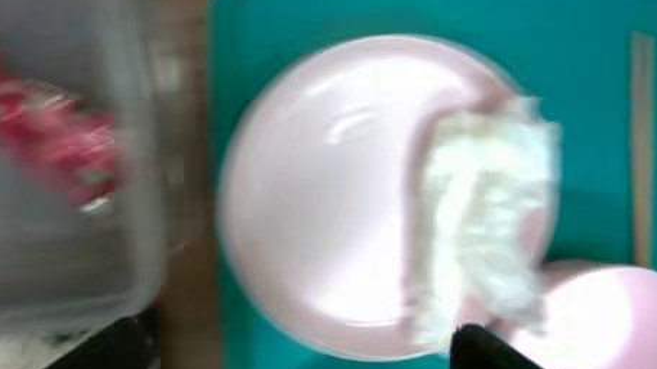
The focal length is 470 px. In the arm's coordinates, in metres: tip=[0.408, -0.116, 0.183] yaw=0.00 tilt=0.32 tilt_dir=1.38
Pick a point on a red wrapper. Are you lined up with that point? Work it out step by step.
Red wrapper: pixel (57, 138)
Where the gripper would land: (279, 190)
Gap right in the picture ≈ -0.107 m
Gap up in the picture ≈ 0.032 m
Picture right, in the arm's axes = (cos(yaw), sin(yaw)) = (cos(0.00), sin(0.00)) = (1.000, 0.000)
Picture up, in the arm's axes = (-sin(yaw), cos(yaw)) = (0.000, 1.000)
Move = gap right · picture right + gap up · picture up = -0.107 · (1.000, 0.000) + 0.032 · (0.000, 1.000) = (-0.107, 0.032) m
Target = tip + move = (0.408, -0.116) + (-0.107, 0.032) = (0.301, -0.084) m
Distance to move = √((-0.107)² + 0.032²) = 0.112 m
Lined up (within 0.02 m)? 0.112 ≥ 0.02, so no
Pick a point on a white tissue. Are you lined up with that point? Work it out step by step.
White tissue: pixel (491, 174)
Where the gripper would land: (279, 190)
Gap right in the picture ≈ 0.111 m
Gap up in the picture ≈ 0.014 m
Picture right, in the arm's axes = (cos(yaw), sin(yaw)) = (cos(0.00), sin(0.00)) = (1.000, 0.000)
Picture up, in the arm's axes = (-sin(yaw), cos(yaw)) = (0.000, 1.000)
Move = gap right · picture right + gap up · picture up = 0.111 · (1.000, 0.000) + 0.014 · (0.000, 1.000) = (0.111, 0.014) m
Target = tip + move = (0.408, -0.116) + (0.111, 0.014) = (0.519, -0.102) m
Distance to move = √(0.111² + 0.014²) = 0.112 m
Lined up (within 0.02 m)? 0.112 ≥ 0.02, so no
